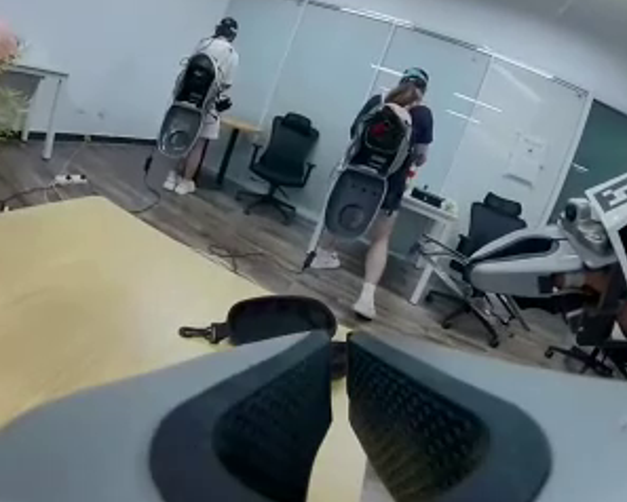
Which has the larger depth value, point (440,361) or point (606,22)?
Point (606,22).

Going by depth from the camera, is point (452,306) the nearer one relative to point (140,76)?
Yes.

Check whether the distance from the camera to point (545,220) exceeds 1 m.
Yes.

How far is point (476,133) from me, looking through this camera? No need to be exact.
2.9 m.

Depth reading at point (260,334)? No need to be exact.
0.4 m.

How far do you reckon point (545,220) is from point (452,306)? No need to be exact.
1.5 m.

